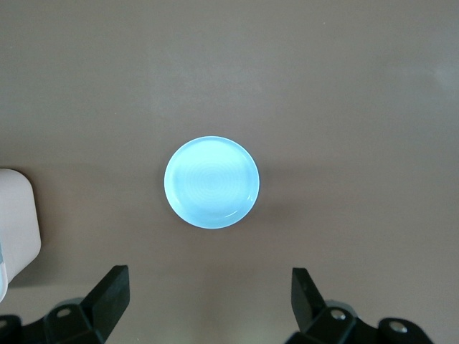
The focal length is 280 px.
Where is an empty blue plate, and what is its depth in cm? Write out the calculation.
Position in the image: (212, 183)
Edges: (178, 149), (244, 215)
Size in the image = √((244 - 178)² + (215 - 149)²) = 93 px
True size ≈ 18.5 cm
Depth = focal length · true size / size in the image = 280 · 18.5 / 93 = 55.7 cm
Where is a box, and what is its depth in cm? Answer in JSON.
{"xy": [15, 218], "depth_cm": 47.2}
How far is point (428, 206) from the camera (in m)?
0.584
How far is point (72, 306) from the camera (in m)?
0.122
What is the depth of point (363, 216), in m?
0.583
